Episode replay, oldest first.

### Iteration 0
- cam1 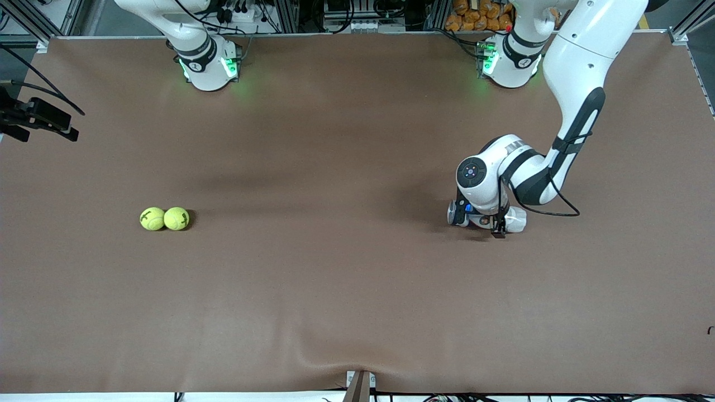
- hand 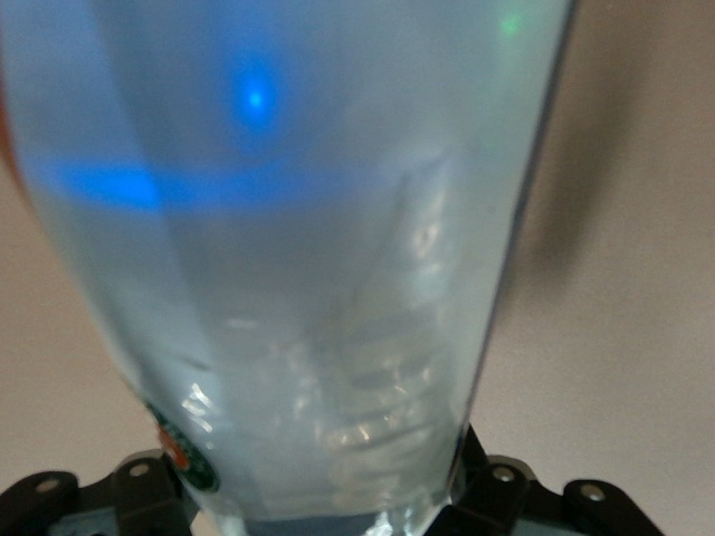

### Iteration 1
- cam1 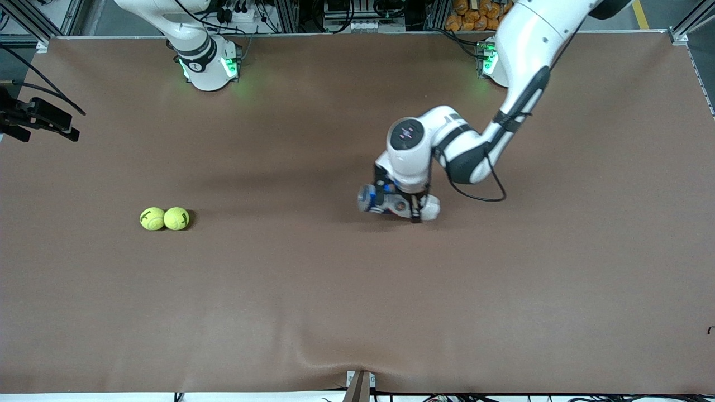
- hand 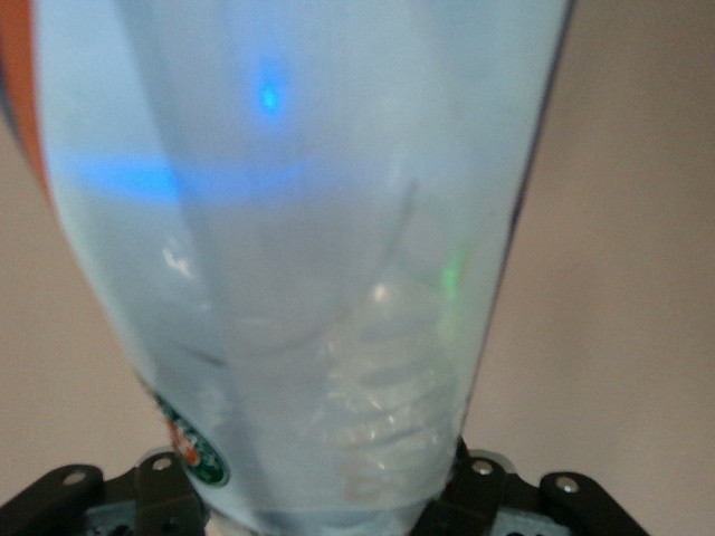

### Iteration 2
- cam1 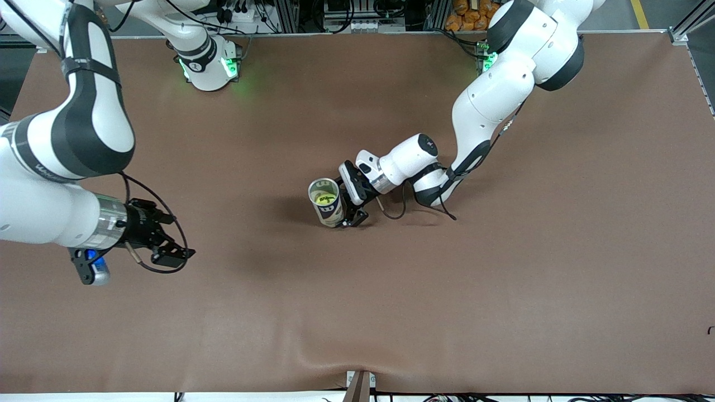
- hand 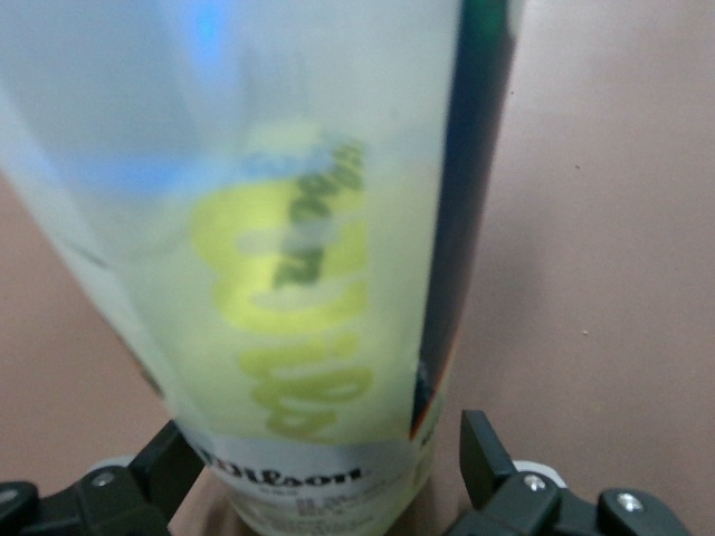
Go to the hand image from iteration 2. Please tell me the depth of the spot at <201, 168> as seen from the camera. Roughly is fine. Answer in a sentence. Along the camera's viewing axis, the spot at <201, 168> is 73 mm out.
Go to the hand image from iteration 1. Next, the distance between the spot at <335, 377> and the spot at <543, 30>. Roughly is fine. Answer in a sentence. Measured point to point, the spot at <335, 377> and the spot at <543, 30> are 167 mm apart.
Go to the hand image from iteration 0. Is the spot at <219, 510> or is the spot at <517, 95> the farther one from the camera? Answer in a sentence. In terms of distance to the camera, between the spot at <219, 510> and the spot at <517, 95> the larger belongs to the spot at <219, 510>.
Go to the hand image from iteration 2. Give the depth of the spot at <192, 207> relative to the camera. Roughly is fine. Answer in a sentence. Relative to the camera, the spot at <192, 207> sits at a depth of 75 mm.
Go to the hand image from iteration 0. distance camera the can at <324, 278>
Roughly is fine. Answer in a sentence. The distance between the lens and the can at <324, 278> is 111 mm.
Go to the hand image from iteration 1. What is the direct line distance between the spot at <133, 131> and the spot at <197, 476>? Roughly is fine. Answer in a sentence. The 3D distance between the spot at <133, 131> and the spot at <197, 476> comes to 153 mm.
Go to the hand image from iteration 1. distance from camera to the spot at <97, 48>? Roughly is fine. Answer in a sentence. From where the picture was taken, the spot at <97, 48> is about 185 mm away.
